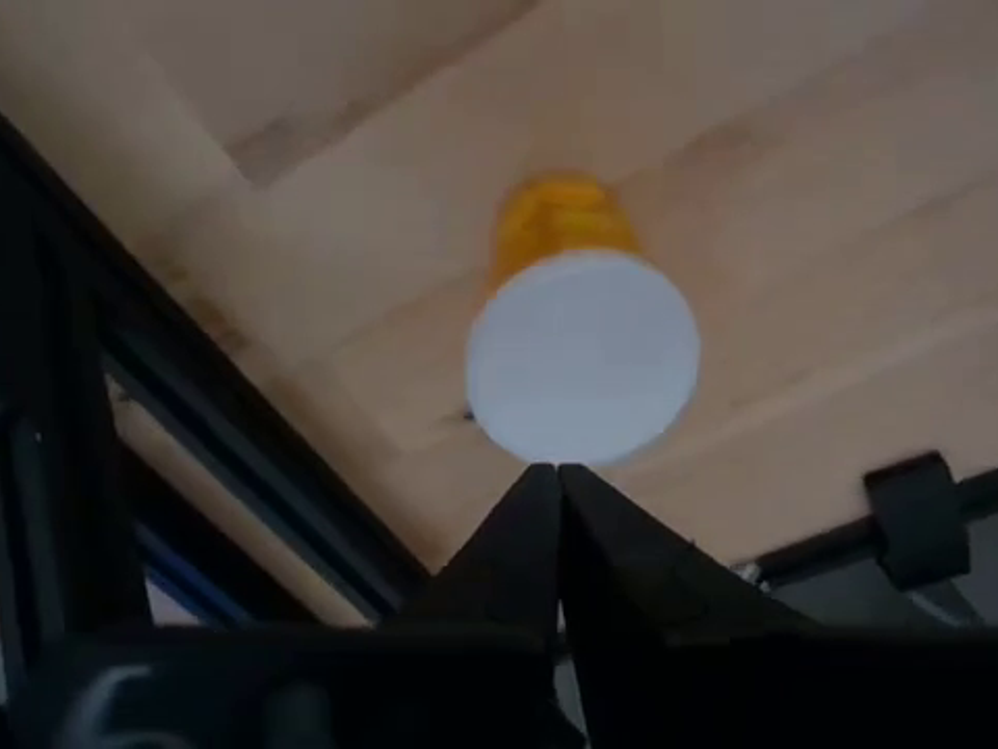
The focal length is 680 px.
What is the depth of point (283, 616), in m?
0.253
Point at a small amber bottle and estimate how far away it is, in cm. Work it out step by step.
Pixel: (576, 342)
Edge pixels: (487, 301), (699, 354)
Size in the image = sqrt((699 - 487)^2 + (354 - 301)^2) = 219 px
Physical size: about 4.2 cm
Depth = focal length * physical size / size in the image = 680 * 4.2 / 219 = 13.0 cm
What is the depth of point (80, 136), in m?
0.173
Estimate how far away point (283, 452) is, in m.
0.213
